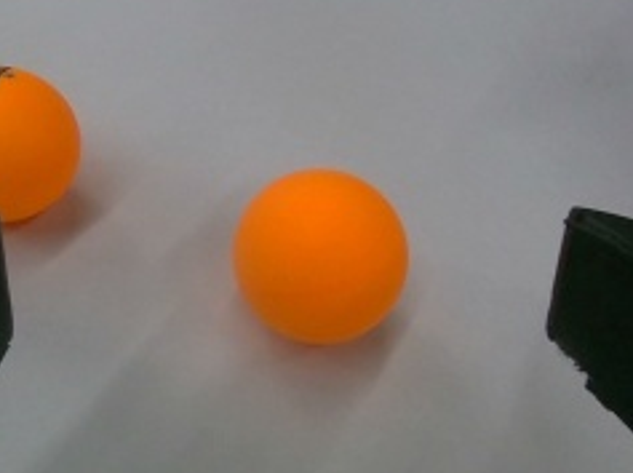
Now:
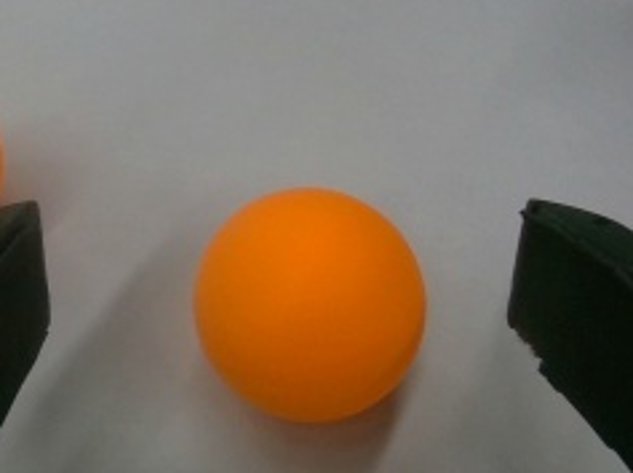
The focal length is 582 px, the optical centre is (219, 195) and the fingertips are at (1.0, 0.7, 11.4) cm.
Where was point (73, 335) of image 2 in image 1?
[127, 285]
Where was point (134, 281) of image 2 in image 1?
[181, 247]
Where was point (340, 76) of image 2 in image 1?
[352, 98]
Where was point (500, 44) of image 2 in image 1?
[485, 79]
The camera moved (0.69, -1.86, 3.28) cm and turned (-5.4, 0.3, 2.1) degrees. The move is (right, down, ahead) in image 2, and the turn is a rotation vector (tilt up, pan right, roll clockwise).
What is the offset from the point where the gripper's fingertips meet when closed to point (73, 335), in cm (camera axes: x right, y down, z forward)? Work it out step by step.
Match in image 1: (127, 285)
Lens distortion: small
With the camera's turn undone = (127, 285) rotated by (5.4, -0.3, -2.1) degrees = (127, 233)
Shift in y = 233 - 335 = -102 px
Pixels from centre = 233 - 195 = 38 px
Depth = (focal length * move down - pixels from centre * move ahead) / shift = (582 * (-1.86) - 38 * 3.28) / (-102) = (-1082.52 - 124.64) / (-102) = -1207.16 / (-102) = 11.8 cm
Right of the camera = (x - centre x) * depth / focal length = (73 - 219) * 11.8 / 582 = -3.0 cm
Down from the camera = (y - centre y) * depth / focal length = (335 - 195) * 11.8 / 582 = 2.8 cm
From the fingertips = (right, down, depth) - fingertips = (-3.0, 2.8, 11.8) - (1.0, 0.7, 11.4) = (-4.0, 2.1, 0.4) cm
Between the fingers? no
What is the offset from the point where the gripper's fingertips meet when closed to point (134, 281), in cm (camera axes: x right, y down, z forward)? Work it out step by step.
Match in image 1: (181, 247)
Lens distortion: small
With the camera's turn undone = (181, 247) rotated by (5.4, -0.3, -2.1) degrees = (179, 193)
Shift in y = 193 - 281 = -88 px
Pixels from centre = 193 - 195 = -2 px
Depth = (focal length * move down - pixels from centre * move ahead) / shift = (582 * (-1.86) - (-2) * 3.28) / (-88) = (-1082.52 - (-6.56)) / (-88) = -1075.96 / (-88) = 12.2 cm
Right of the camera = (x - centre x) * depth / focal length = (134 - 219) * 12.2 / 582 = -1.8 cm
Down from the camera = (y - centre y) * depth / focal length = (281 - 195) * 12.2 / 582 = 1.8 cm
From the fingertips = (right, down, depth) - fingertips = (-1.8, 1.8, 12.2) - (1.0, 0.7, 11.4) = (-2.8, 1.1, 0.8) cm
Between the fingers? maybe
